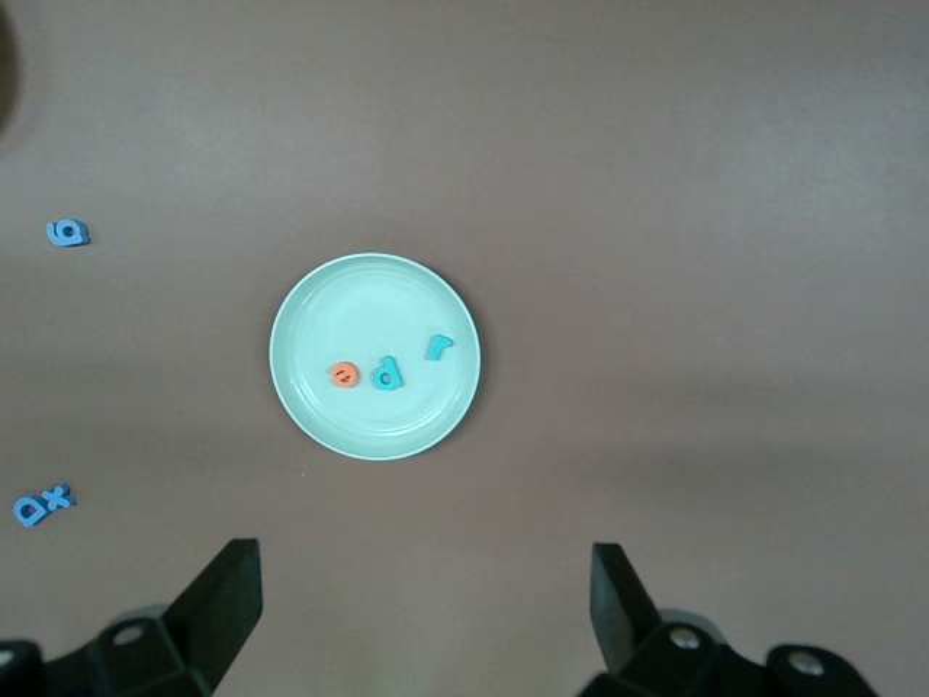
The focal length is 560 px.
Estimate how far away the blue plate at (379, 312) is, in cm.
53.1
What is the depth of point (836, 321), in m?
0.529
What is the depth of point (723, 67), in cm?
49.1
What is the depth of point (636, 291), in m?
0.531
